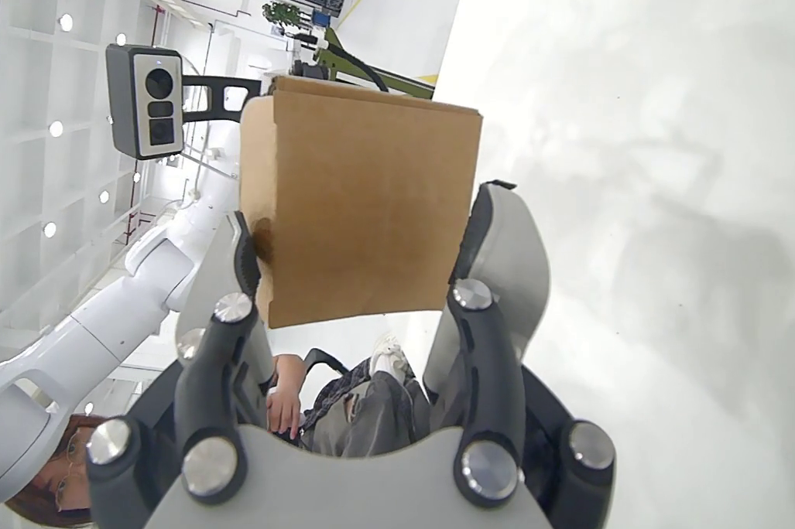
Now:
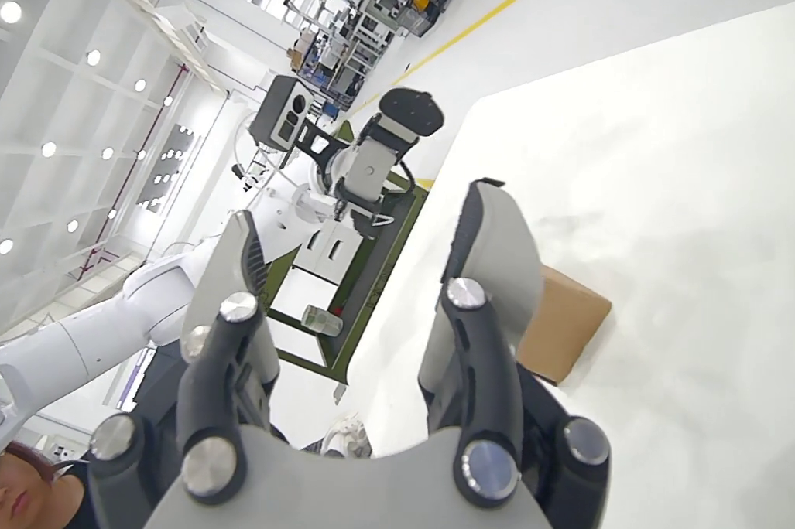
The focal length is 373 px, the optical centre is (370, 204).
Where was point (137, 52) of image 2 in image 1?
[107, 4]
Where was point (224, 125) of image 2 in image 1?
[217, 63]
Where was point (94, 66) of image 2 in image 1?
[70, 32]
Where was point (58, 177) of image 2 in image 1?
[75, 153]
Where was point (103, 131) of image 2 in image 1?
[101, 97]
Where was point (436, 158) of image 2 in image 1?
[437, 50]
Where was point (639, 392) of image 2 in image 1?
[715, 316]
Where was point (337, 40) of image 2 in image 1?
out of view
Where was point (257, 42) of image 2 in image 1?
out of view
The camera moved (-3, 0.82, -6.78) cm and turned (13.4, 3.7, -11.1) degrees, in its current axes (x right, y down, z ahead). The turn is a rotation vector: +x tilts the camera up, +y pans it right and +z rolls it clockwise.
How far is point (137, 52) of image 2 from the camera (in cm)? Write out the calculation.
Same point in image 1: (107, 4)
Lens distortion: too large to triangulate
Depth by eye ~ 509.1 cm
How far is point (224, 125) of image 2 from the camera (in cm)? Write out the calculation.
Same point in image 1: (217, 63)
Lens distortion: small
With the camera's turn undone = (217, 63) rotated by (-13.4, -3.7, 11.1) degrees = (220, 126)
Shift in x = 220 - 224 = -4 px, too small to triangulate
Depth by eye ~ 589.2 cm
